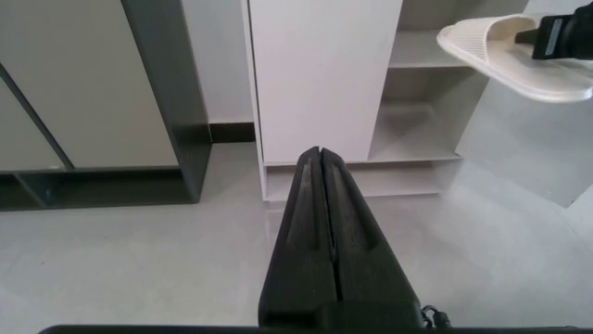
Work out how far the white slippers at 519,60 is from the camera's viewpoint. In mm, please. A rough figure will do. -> 333
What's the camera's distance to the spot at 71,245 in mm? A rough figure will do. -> 693
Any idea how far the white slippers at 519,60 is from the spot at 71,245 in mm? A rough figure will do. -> 891
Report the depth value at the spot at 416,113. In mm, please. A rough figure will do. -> 808
